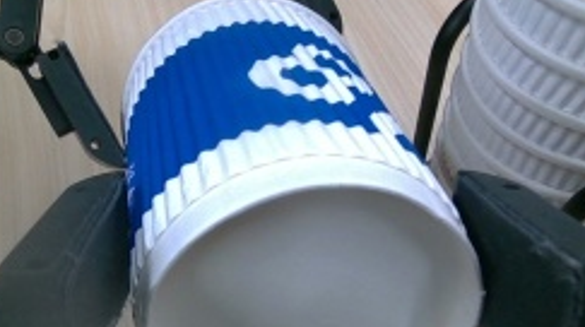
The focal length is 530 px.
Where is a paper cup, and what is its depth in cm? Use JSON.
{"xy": [309, 277], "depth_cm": 7.7}
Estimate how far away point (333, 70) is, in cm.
9.2
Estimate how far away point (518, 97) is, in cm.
14.1
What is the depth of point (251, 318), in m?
0.08
